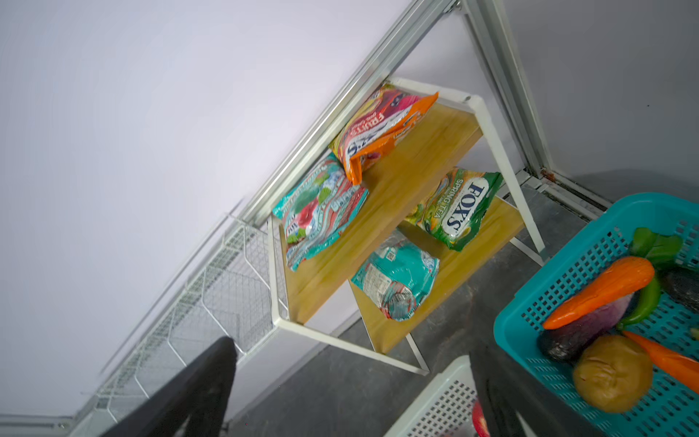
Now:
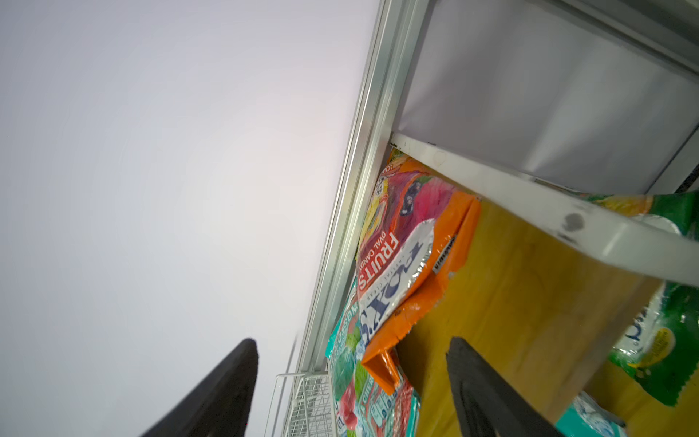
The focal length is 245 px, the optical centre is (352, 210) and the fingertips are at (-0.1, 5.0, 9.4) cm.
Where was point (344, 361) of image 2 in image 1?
[309, 192]
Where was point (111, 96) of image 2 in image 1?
out of view
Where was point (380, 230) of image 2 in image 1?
[373, 112]
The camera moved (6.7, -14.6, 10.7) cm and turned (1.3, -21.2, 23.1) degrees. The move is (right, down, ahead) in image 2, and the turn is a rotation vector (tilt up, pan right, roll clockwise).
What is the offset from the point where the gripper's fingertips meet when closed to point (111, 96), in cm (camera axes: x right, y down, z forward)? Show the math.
Same point in image 1: out of view, so can't triangulate
Depth ≈ 19.9 cm
Right of the camera ≈ -19.7 cm
Down from the camera ≈ -8.7 cm
Offset = (right, down, depth) - fingertips = (-19.7, -8.7, 19.9) - (-0.1, 5.0, 9.4) = (-19.6, -13.7, 10.5) cm
Between the fingers? no
